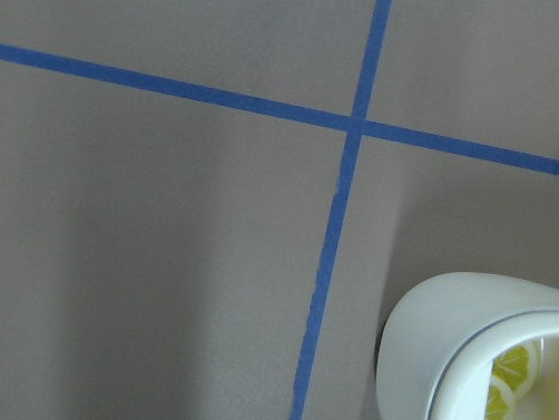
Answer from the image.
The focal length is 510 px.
Question: Give an estimate of the distance between the point at (292, 226) and the point at (104, 174). (Unit: mm)
Answer: 129

Question: Let me know the depth of the point at (292, 226). (Unit: mm)
Answer: 347

Question: Is the point at (473, 64) less than 700 millimeters from the camera?
Answer: yes

Question: Depth of the point at (104, 174) from the viewer in mm?
Answer: 340

